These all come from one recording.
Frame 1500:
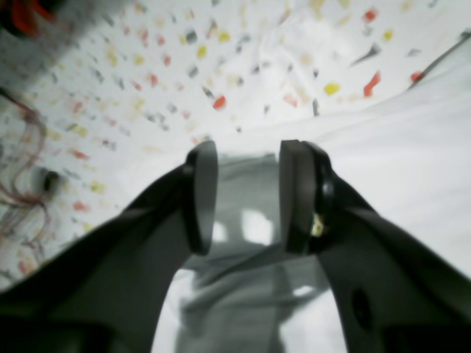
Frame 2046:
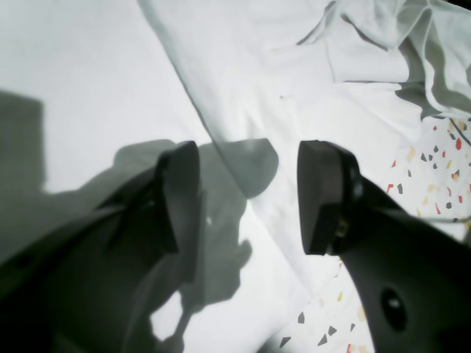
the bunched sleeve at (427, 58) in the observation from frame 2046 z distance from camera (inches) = 8.7
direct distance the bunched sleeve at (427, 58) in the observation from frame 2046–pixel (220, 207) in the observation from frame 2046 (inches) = 8.9
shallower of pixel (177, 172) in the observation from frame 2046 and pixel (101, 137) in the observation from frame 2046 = pixel (177, 172) in the observation from frame 2046
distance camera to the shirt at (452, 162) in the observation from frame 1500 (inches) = 6.2
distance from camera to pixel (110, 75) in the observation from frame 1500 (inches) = 11.9
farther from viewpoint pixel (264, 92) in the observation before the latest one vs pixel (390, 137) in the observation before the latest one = pixel (264, 92) in the observation before the latest one
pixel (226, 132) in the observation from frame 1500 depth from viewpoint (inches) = 9.0
